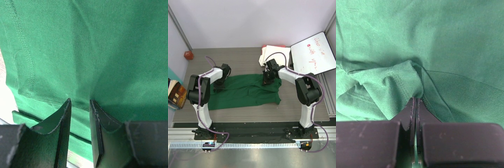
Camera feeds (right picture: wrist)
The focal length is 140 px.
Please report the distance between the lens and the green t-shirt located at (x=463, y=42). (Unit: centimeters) 10.9 centimeters
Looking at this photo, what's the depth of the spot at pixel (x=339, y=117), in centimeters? 24.9 centimeters
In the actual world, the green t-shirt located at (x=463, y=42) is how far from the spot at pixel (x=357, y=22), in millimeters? 115 millimeters
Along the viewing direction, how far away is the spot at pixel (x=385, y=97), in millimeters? 143 millimeters
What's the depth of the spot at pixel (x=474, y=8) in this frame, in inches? 3.9 inches
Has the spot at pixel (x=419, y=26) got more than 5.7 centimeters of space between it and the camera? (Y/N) Y
